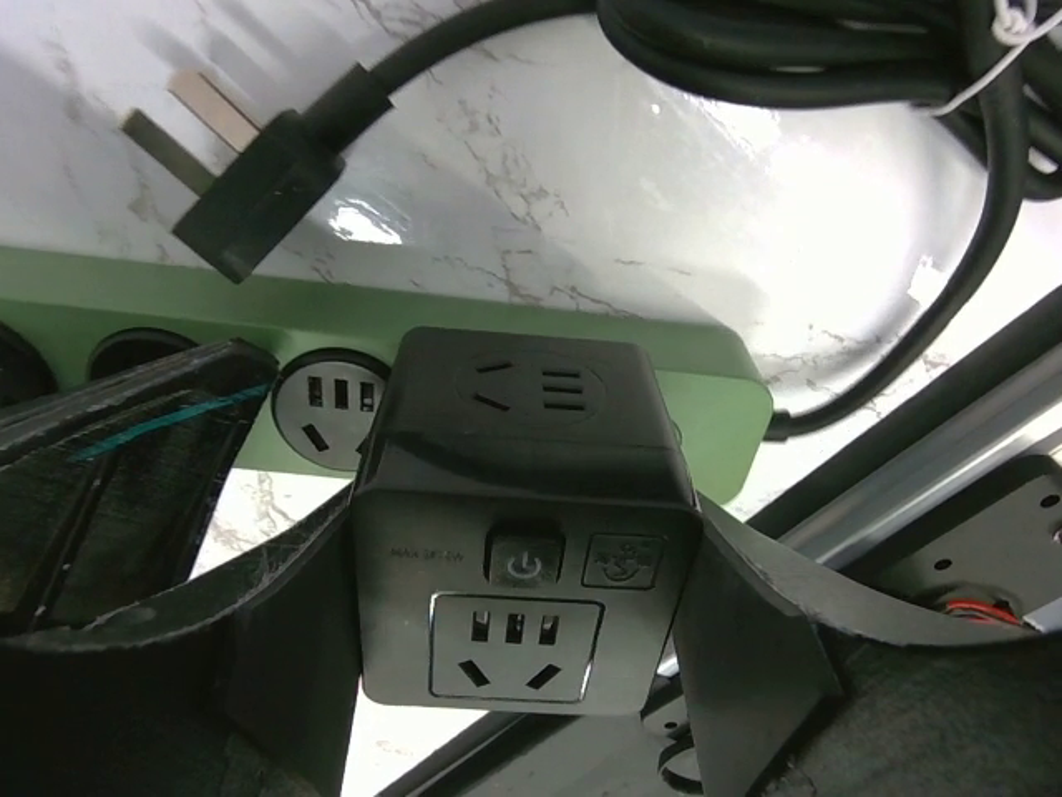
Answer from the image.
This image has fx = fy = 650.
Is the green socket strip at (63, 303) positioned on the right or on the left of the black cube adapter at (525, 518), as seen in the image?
left
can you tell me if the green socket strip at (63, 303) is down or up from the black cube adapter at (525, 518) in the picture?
up
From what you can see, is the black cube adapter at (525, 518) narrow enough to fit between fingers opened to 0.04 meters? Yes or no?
No.
